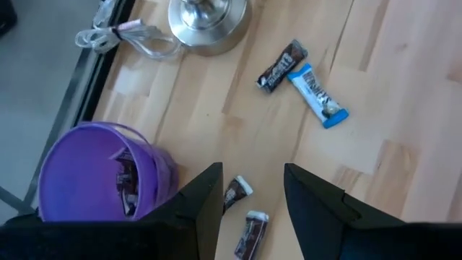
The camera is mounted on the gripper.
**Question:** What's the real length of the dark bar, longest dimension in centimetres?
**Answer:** 7.9 centimetres

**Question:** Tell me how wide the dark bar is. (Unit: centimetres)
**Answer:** 2.5 centimetres

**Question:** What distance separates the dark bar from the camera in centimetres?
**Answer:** 32.5 centimetres

